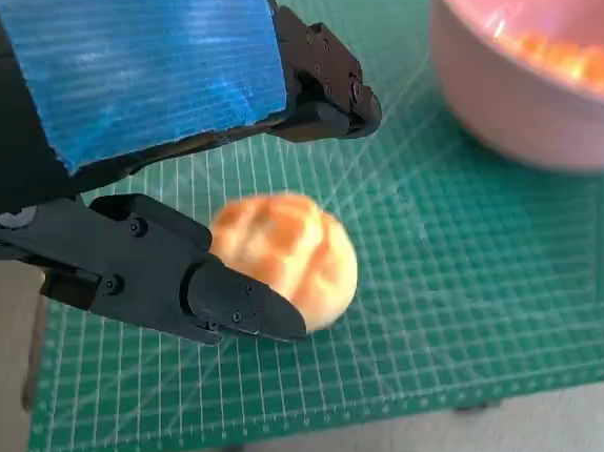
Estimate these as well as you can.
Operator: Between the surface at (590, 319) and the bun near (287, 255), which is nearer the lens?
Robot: The bun near (287, 255)
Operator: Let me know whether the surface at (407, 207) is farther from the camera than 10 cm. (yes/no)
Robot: Yes
